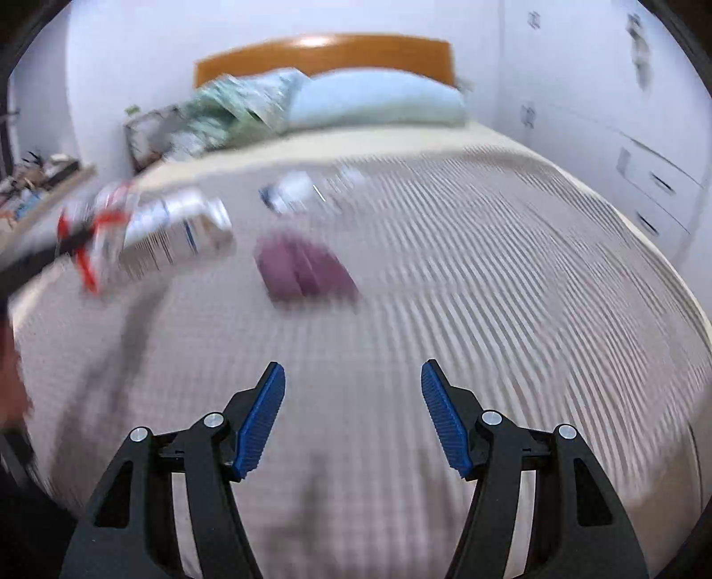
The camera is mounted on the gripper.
Operator: Tell me the distance from the viewpoint to the spot at (404, 223). No need to be exact. Tell me briefly.
Robot: Somewhere near 37 cm.
Operator: The spot at (324, 479) nearer to the lens than the spot at (487, 362)?
Robot: yes
Operator: Who's farther from the camera here, the spot at (547, 321) or the spot at (461, 128)? Tell me briefly.
Robot: Farther: the spot at (461, 128)
